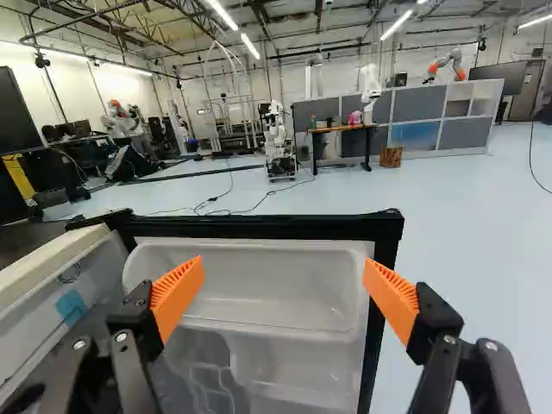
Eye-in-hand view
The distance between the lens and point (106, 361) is 0.3 feet.
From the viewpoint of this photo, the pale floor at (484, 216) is 6.1 feet away.
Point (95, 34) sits 17.2 feet from the camera.
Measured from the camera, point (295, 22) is 20.9 feet away.
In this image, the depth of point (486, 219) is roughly 5.9 feet.
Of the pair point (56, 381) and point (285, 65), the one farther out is point (285, 65).
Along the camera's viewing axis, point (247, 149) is 20.5 feet out.
